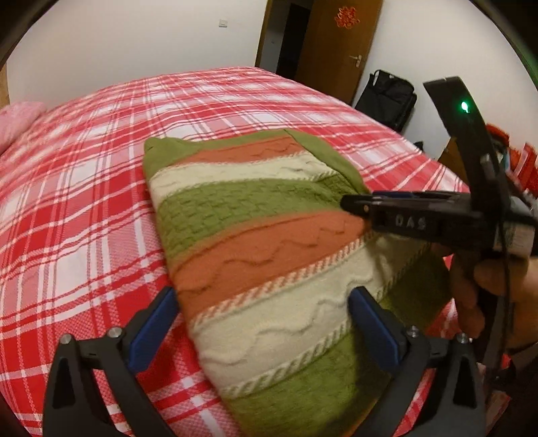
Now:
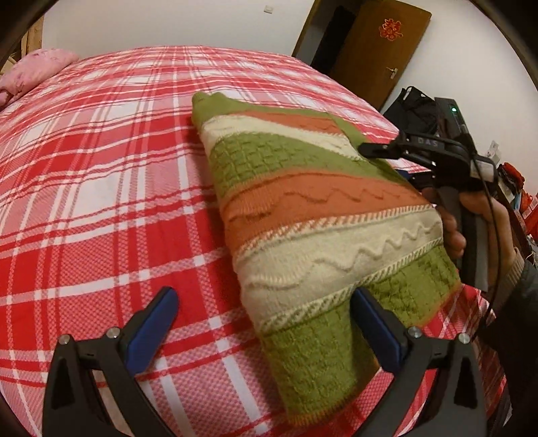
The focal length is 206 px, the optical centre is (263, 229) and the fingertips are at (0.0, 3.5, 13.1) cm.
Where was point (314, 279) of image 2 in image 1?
[262, 351]
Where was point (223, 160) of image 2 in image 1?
[166, 226]
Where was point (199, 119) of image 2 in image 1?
[147, 174]
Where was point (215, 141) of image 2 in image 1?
[159, 201]
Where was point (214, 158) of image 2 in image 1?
[160, 222]
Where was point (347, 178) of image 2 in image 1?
[301, 221]
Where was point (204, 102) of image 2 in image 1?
[153, 150]
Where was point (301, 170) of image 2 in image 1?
[243, 228]
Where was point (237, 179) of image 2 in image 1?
[179, 248]
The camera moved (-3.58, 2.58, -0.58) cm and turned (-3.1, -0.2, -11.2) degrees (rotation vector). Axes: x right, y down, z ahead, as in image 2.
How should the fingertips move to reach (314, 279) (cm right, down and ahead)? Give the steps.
Same point in image 1: (262, 351)
Lens distortion: too large to triangulate
Depth by eye ≈ 8.9 cm
Right of the camera ≈ 2.3 cm
Down from the camera ≈ 2.3 cm
Offset = (right, down, depth) - fingertips = (2.3, 2.3, 8.9) - (0.0, 3.5, 13.1) = (2.3, -1.2, -4.2) cm
Between the fingers? no
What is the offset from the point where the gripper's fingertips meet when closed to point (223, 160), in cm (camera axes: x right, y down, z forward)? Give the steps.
Same point in image 1: (166, 226)
Lens distortion: too large to triangulate
Depth by eye ≈ 12.9 cm
Right of the camera ≈ -2.6 cm
Down from the camera ≈ -4.5 cm
Offset = (right, down, depth) - fingertips = (-2.6, -4.5, 12.9) - (0.0, 3.5, 13.1) = (-2.6, -8.0, -0.2) cm
Between the fingers? no
